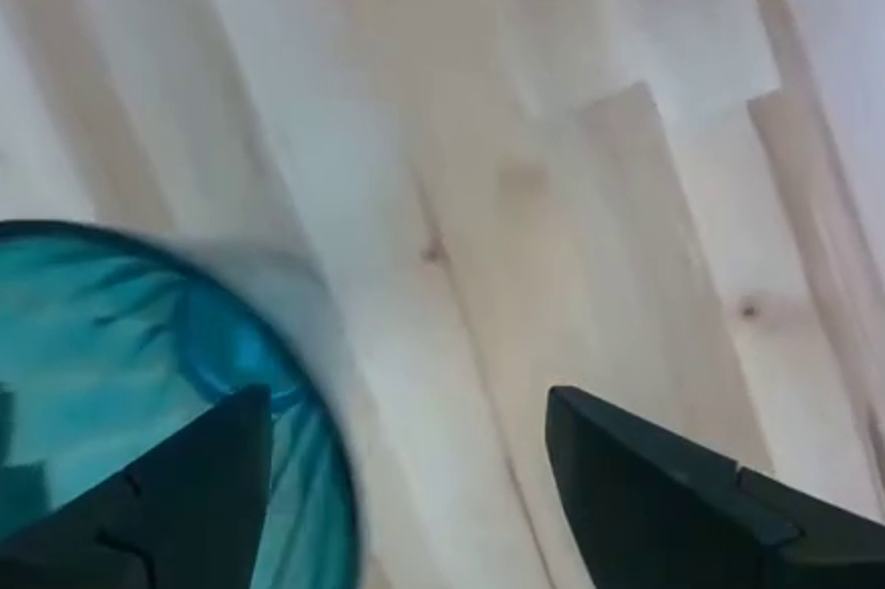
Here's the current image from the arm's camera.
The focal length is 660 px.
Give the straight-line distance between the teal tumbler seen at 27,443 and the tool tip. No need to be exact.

21 cm

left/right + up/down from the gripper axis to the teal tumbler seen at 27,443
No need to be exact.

14 cm to the left and 9 cm down

